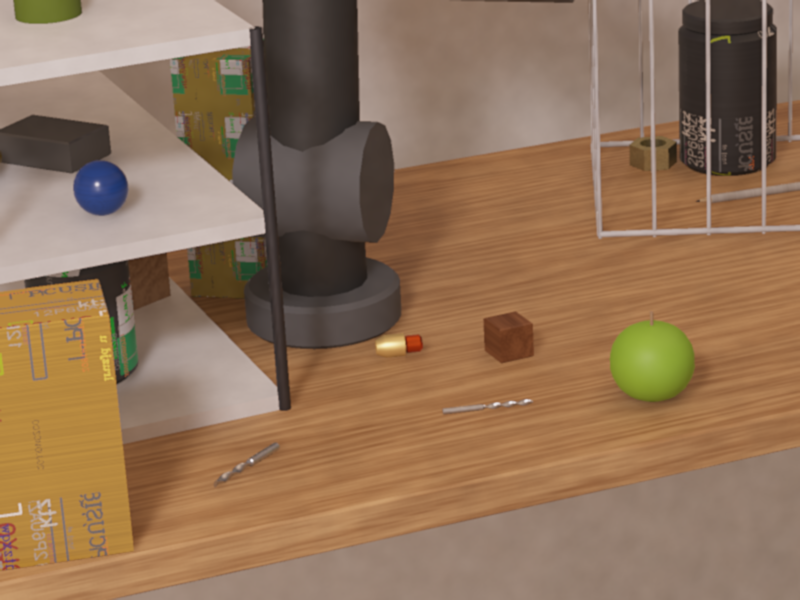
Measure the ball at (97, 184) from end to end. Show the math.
True size ≈ 3.9 cm
Opposite edges: (81, 168), (120, 207)
Size in pixels = √((120 − 81)² + (207 − 168)²) = 55 px
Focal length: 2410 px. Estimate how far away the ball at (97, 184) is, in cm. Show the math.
Distance = focal length × true size ÷ size in pixels = 2410 × 3.9 ÷ 55 = 170.9 cm
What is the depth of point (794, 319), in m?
1.875
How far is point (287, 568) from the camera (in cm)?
249.0
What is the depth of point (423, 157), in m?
2.389
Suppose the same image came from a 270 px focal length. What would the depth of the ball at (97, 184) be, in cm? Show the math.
Distance = focal length × true size ÷ size in pixels = 270 × 3.9 ÷ 55 = 19.1 cm
